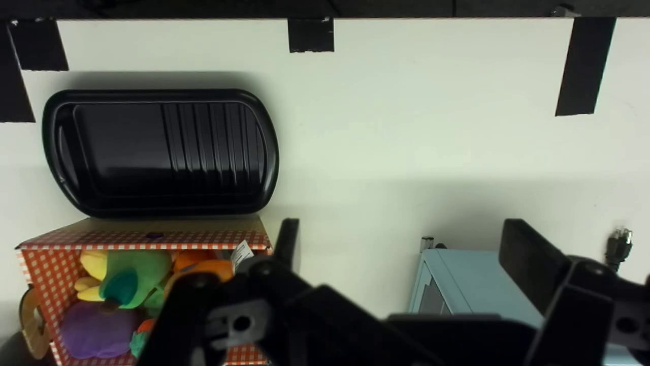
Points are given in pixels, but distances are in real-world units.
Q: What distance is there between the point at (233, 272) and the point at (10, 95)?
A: 12 in.
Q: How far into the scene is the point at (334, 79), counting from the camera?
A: 17 in.
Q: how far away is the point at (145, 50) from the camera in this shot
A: 16 in.
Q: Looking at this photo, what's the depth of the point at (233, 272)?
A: 16 in.
